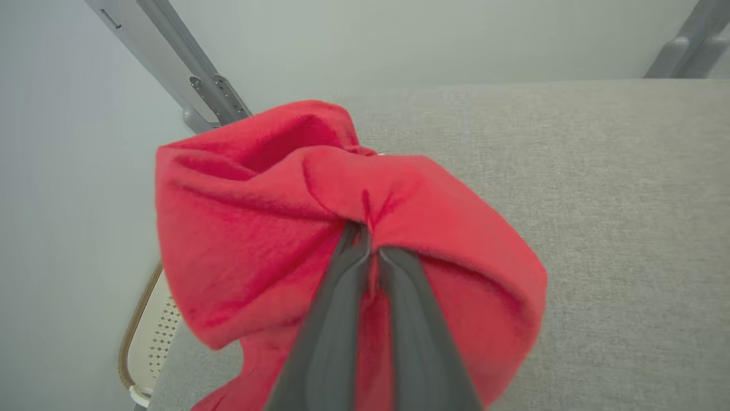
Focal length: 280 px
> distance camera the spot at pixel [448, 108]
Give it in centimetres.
Around 28.5 cm
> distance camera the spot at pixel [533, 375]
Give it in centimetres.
Around 15.5 cm
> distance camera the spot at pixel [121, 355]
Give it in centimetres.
Around 43.8 cm
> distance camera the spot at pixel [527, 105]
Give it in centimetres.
Around 26.4 cm
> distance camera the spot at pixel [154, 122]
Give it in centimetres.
Around 53.0 cm
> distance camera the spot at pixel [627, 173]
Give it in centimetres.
Around 20.4 cm
